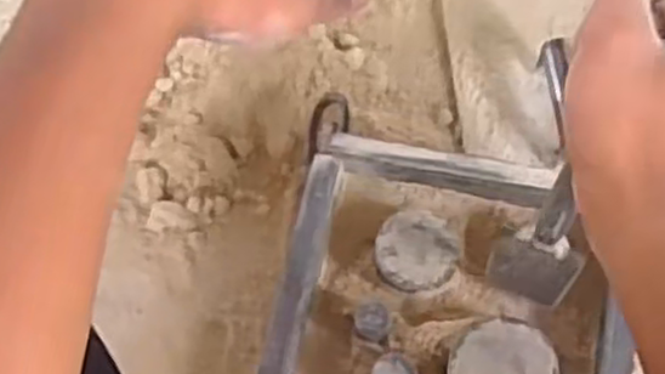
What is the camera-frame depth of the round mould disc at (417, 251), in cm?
64.1
